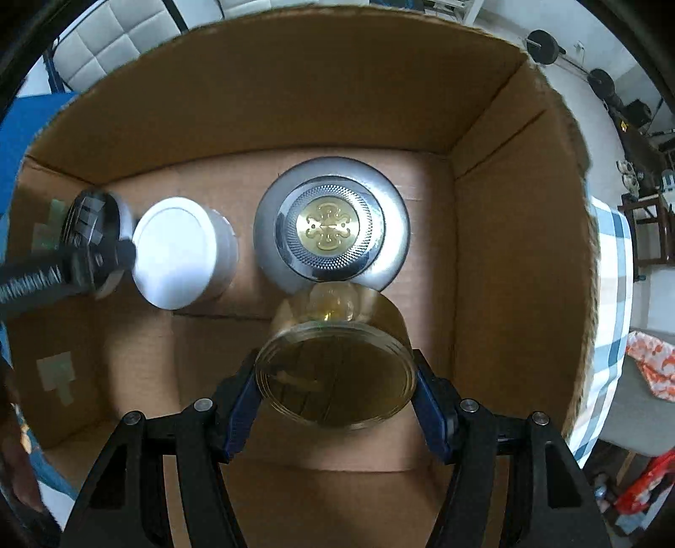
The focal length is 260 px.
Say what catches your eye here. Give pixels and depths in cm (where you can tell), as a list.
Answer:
- gold jar (338, 384): 9.1 cm
- cardboard box (506, 211): 9.9 cm
- white jar (177, 253): 12.2 cm
- checked cloth (608, 295)
- silver jar (331, 226): 10.0 cm

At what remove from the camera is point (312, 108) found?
4.47 inches

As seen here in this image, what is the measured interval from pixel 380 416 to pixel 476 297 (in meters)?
0.084

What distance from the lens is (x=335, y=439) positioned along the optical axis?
0.160 meters

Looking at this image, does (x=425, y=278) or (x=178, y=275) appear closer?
(x=178, y=275)

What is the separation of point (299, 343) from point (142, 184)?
190 millimetres

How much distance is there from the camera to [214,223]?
0.126 metres

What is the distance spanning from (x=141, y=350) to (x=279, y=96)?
0.666 feet

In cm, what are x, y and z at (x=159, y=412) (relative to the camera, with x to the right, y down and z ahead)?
(-14.8, 10.7, 16.4)

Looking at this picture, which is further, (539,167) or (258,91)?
(258,91)

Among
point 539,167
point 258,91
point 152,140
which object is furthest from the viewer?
point 152,140

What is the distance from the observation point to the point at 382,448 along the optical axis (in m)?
0.159

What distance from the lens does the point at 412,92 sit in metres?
0.095

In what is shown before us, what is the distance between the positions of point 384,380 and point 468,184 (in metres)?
0.121

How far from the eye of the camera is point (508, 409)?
0.089 metres

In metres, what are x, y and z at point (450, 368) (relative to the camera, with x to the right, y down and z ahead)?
(0.077, 0.055, 0.154)

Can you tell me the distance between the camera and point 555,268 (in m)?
0.070

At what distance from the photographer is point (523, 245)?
0.089m
